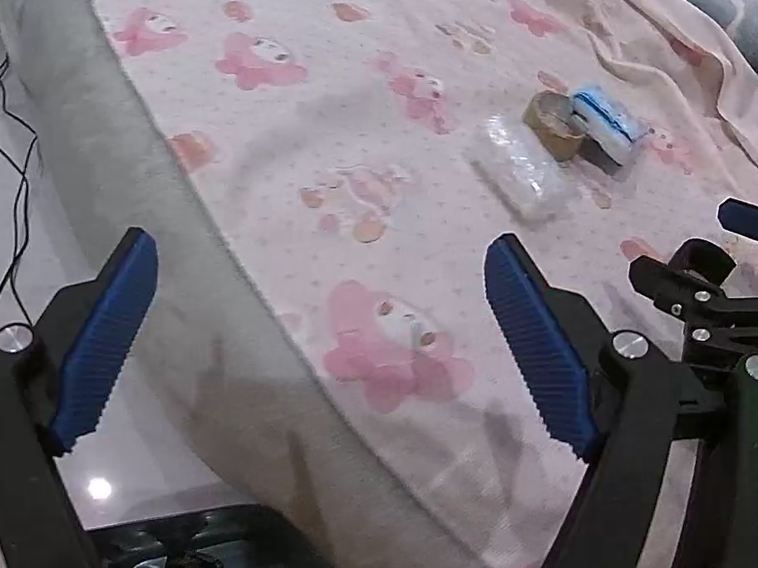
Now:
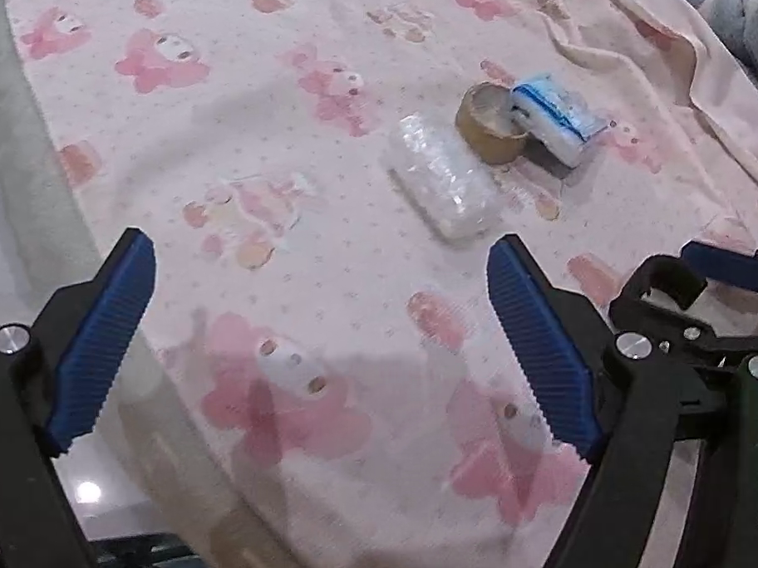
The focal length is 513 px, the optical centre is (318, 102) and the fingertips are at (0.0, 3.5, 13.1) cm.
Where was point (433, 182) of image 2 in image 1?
[515, 172]
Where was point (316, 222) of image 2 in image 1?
[416, 205]
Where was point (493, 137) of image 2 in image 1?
[557, 137]
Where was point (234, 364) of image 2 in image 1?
[353, 325]
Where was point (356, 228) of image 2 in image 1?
[449, 211]
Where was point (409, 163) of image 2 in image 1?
[493, 155]
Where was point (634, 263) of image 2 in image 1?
[673, 248]
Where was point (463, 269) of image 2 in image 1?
[538, 246]
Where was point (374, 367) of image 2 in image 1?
[474, 324]
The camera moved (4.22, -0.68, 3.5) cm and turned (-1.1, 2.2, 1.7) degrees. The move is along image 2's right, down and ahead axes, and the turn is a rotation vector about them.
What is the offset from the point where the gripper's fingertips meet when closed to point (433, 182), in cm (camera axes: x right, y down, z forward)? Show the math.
Match in image 1: (515, 172)
Lens distortion: too large to triangulate
Depth ≈ 22.0 cm
Right of the camera ≈ 5.1 cm
Down from the camera ≈ 3.5 cm
From the fingertips = (right, down, depth) - fingertips = (5.1, 3.5, 22.0) - (0.0, 3.5, 13.1) = (5.1, 0.0, 8.9) cm
Between the fingers? no
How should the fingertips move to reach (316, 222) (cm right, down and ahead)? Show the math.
Match in image 1: (416, 205)
Lens distortion: small
Corrected for the turn = (416, 205) rotated by (1.1, -2.2, -1.7) degrees = (398, 192)
Disparity in x = 398 - 316 = 82 px
Pixels from centre = 398 - 318 = 80 px
Depth = (focal length * move right - pixels from centre * move ahead) / disparity = (513 * 4.22 - 80 * 3.5) / 82 = (2164.86 - 280) / 82 = 1884.86 / 82 = 23.0 cm
Right of the camera = (x - centre x) * depth / focal length = (316 - 318) * 23.0 / 513 = -0.1 cm
Down from the camera = (y - centre y) * depth / focal length = (222 - 102) * 23.0 / 513 = 5.4 cm
From the fingertips = (right, down, depth) - fingertips = (-0.1, 5.4, 23.0) - (0.0, 3.5, 13.1) = (-0.1, 1.9, 9.9) cm
Between the fingers? no
